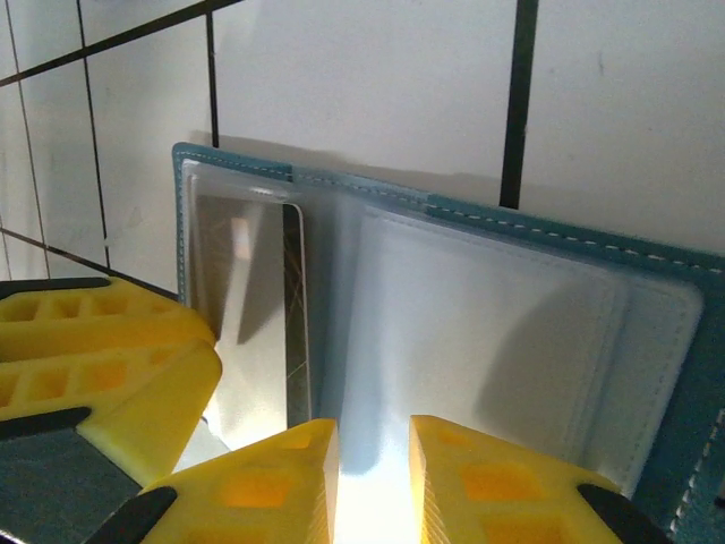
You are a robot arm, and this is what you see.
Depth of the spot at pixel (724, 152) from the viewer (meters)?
0.065m
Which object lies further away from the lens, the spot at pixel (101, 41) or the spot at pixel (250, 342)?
the spot at pixel (101, 41)
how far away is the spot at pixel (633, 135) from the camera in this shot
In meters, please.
0.071m
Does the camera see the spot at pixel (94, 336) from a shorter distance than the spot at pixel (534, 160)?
no
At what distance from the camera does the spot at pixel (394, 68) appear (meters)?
0.097m
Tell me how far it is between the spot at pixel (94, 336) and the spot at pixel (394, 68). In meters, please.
0.110m
